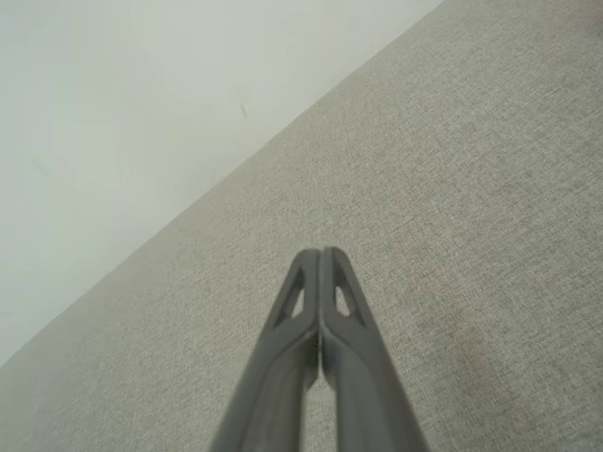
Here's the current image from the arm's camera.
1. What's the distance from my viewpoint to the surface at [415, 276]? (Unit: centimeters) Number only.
18.8
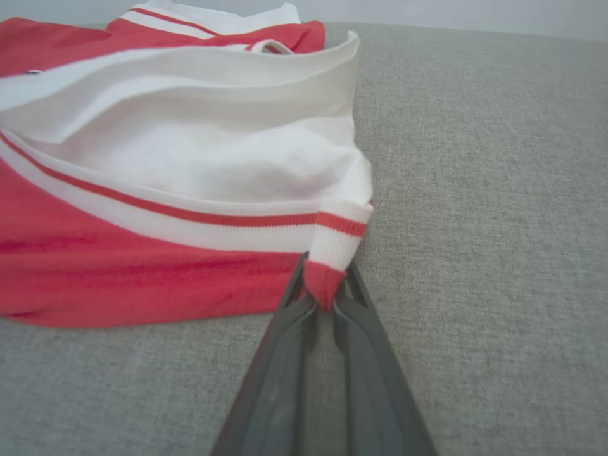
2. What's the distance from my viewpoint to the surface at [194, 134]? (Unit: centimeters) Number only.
12.3
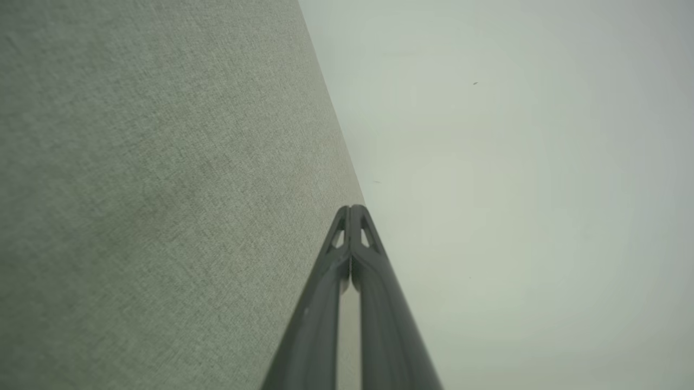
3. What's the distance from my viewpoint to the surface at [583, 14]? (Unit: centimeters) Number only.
37.1
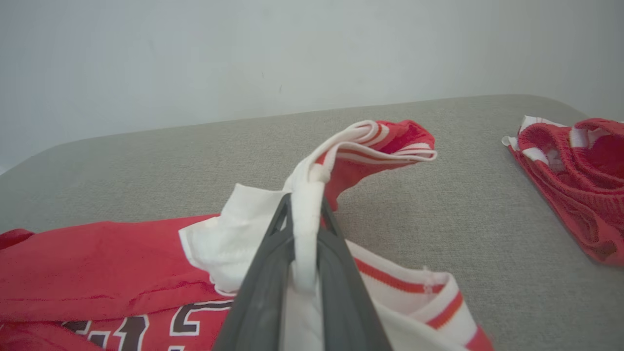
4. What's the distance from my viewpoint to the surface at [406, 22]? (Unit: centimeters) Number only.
45.5
